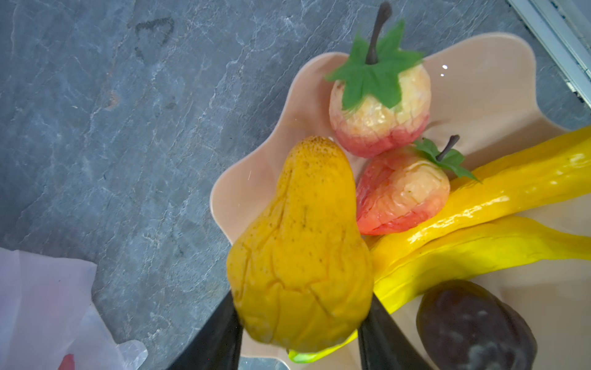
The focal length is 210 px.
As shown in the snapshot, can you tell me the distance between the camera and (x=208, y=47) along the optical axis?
0.19 m

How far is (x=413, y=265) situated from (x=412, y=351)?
0.385 ft

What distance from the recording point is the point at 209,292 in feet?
0.73

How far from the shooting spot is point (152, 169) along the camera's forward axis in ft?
0.71

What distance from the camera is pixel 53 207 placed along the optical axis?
0.791 ft

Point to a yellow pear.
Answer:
[297,244]

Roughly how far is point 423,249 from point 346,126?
0.367 ft

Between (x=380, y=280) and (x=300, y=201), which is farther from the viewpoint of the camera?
(x=380, y=280)

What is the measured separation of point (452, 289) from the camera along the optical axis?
0.449 feet

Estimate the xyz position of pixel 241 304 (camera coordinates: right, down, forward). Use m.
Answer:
(-0.020, 0.041, 0.071)

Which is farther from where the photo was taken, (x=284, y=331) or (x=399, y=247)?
(x=399, y=247)

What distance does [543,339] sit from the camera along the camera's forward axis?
0.13 meters

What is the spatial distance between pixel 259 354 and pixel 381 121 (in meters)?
0.17

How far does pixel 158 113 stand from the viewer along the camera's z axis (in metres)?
0.21

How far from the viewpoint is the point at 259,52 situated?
18.8 cm

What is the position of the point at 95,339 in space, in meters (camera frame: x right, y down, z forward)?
(-0.249, 0.185, 0.254)

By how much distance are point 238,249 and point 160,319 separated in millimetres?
241

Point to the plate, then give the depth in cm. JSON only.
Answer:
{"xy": [479, 92], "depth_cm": 12.0}

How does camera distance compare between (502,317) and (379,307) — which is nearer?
(379,307)
